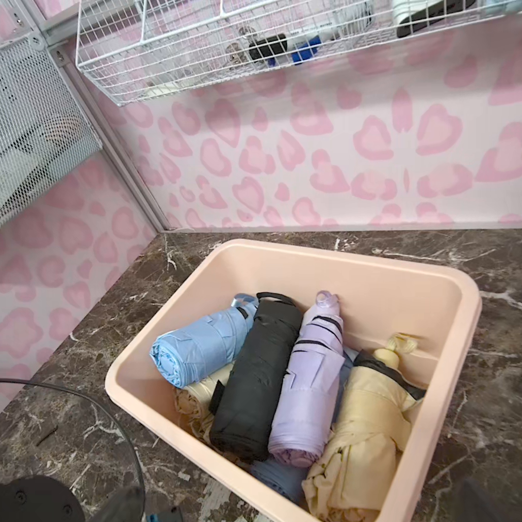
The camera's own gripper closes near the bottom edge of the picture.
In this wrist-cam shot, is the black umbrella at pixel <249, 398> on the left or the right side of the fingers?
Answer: Left
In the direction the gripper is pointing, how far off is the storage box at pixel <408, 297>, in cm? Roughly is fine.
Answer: Approximately 23 cm
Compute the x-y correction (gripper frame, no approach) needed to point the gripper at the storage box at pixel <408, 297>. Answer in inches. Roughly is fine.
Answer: Right by 4 in / down by 2 in
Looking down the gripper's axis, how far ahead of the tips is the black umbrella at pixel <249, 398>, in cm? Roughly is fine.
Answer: Approximately 20 cm
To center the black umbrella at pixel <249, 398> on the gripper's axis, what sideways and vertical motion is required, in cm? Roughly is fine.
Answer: Left by 3 cm / down by 13 cm
